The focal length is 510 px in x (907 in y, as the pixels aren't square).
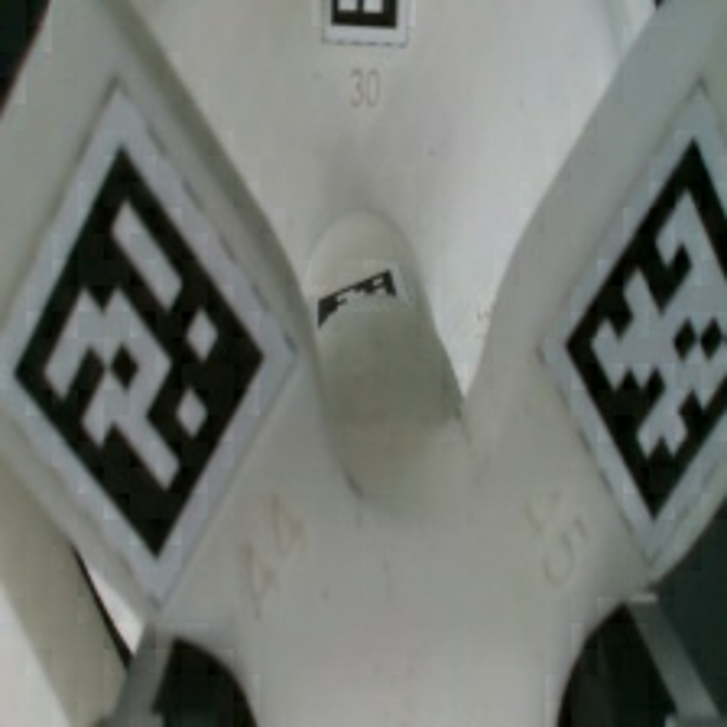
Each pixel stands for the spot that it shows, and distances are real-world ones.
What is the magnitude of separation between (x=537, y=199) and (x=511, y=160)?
0.039 feet

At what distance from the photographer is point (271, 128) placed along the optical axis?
160 millimetres

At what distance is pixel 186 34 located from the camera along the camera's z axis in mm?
153

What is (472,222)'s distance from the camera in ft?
0.56

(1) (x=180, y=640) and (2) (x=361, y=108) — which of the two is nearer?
(1) (x=180, y=640)

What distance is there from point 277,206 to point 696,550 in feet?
0.60

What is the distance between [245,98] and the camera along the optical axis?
15.8 cm

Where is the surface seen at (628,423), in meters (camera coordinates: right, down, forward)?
(0.033, 0.005, 0.065)

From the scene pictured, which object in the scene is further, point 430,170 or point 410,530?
point 430,170

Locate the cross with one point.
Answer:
[365,358]

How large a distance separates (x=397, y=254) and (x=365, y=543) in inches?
3.62

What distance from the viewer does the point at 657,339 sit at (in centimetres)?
6.3

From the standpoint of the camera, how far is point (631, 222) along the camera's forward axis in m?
0.06

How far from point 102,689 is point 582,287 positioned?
0.597 ft

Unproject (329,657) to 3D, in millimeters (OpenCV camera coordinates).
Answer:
(-5, 23, 70)

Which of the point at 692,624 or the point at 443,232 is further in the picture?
the point at 692,624

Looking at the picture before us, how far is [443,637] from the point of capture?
0.07 m

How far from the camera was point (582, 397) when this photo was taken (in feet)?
0.21
